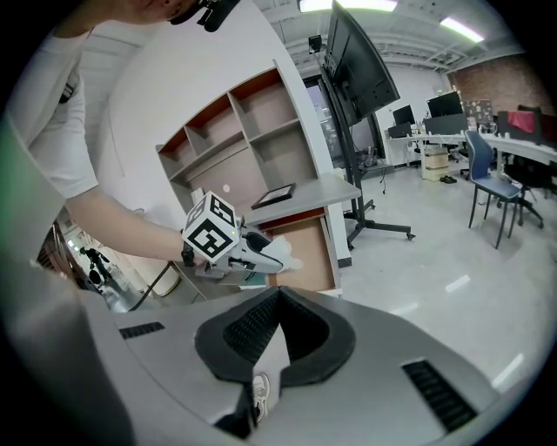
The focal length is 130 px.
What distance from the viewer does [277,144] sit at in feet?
2.08

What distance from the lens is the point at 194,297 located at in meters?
0.76

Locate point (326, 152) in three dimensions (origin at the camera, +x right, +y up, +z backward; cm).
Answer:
(23.9, 35.7, -61.2)

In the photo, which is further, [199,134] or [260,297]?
[199,134]

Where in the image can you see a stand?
(349,164)

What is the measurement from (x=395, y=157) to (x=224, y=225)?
4.00 metres

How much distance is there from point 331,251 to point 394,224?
51.04 inches

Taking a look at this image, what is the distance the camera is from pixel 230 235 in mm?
180

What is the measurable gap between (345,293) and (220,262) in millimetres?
838

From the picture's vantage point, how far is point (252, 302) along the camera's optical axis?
7.7cm

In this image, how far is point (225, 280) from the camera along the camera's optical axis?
0.82m

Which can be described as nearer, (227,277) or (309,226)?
(309,226)

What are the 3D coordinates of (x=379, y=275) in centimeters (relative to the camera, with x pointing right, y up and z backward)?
(66.8, -37.4, -72.6)

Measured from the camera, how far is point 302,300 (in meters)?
0.08

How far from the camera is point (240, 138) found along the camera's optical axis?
0.62 meters

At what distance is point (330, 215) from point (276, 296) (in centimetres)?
75.3

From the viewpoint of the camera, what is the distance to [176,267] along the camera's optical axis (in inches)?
42.50

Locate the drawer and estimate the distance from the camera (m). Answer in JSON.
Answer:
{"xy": [306, 249], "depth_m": 0.396}

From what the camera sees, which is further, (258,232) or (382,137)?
(382,137)
